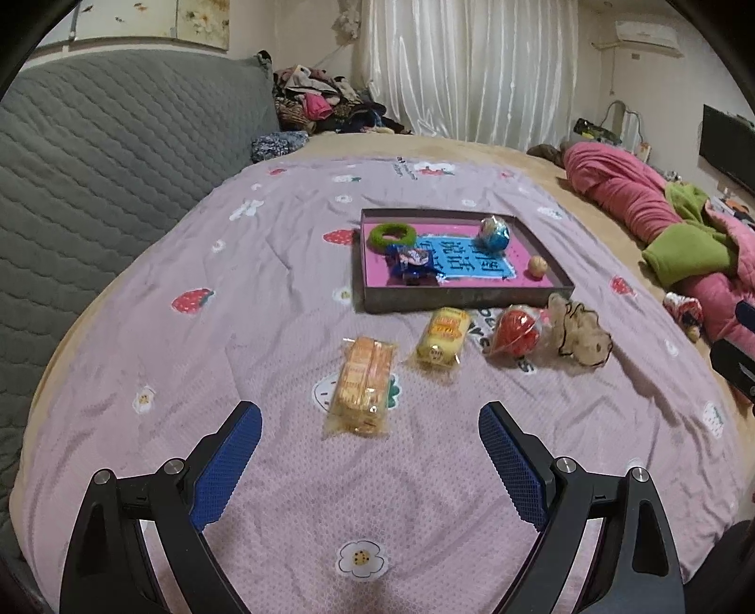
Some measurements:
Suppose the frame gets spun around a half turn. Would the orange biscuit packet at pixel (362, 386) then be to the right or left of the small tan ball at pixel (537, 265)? right
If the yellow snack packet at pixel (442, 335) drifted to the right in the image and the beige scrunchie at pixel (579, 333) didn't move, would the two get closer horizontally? yes
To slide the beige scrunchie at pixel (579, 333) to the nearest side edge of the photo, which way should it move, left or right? right
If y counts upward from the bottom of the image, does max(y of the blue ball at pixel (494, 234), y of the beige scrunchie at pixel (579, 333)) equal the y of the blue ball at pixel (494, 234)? yes
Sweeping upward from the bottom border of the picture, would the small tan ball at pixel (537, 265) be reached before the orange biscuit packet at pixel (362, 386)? no
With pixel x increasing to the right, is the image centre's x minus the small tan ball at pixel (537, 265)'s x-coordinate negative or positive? negative
